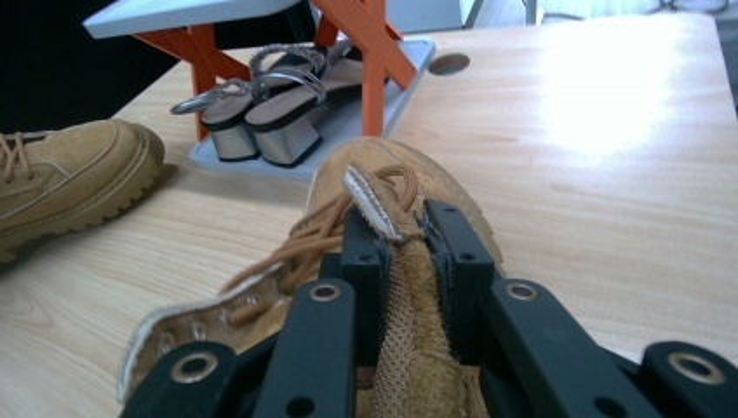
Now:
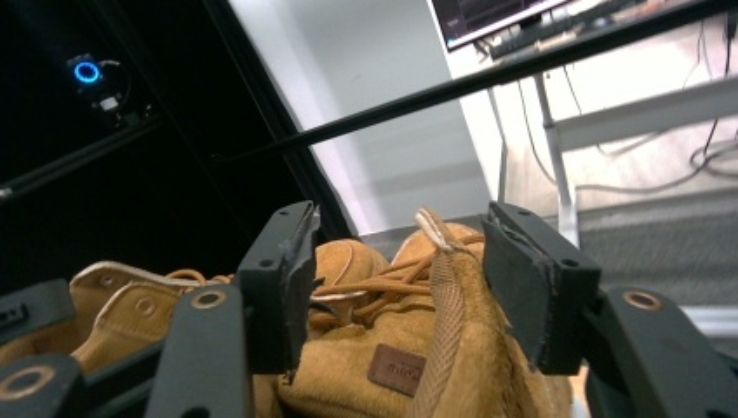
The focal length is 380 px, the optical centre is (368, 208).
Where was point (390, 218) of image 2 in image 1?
hidden
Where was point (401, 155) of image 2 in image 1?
out of view
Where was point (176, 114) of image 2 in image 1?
out of view
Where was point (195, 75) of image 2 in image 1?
out of view
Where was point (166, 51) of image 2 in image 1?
out of view
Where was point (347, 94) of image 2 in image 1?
out of view
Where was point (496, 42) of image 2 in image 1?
out of view
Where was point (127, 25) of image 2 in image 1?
out of view
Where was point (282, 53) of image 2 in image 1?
out of view
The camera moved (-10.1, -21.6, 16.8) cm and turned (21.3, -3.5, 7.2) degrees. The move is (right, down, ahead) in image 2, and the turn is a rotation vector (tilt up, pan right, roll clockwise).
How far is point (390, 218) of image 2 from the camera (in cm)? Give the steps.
Match in image 1: hidden, so can't triangulate
Estimated depth ≈ 189.3 cm
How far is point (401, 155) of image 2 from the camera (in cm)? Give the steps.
Match in image 1: out of view, so can't triangulate
Estimated depth ≈ 168.4 cm
